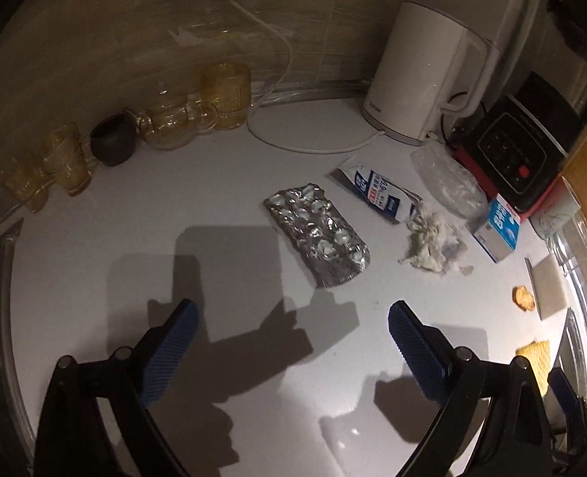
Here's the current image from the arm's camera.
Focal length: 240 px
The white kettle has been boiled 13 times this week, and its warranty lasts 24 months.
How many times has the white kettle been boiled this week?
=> It has been boiled 13 times this week.
Estimate the distance between the camera and the torn blue-and-white wrapper at (379,189). Tell me briefly.
=> It's about 280 mm away.
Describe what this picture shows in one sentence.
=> A robot's grippers reach over a white counter holding a silver blister pack, a torn wrapper, a crumpled tissue and other litter, with a white kettle and glass mugs along the back.
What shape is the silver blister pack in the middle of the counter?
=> It is roughly rectangular with rounded corners.
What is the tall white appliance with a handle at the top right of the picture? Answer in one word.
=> Kettle
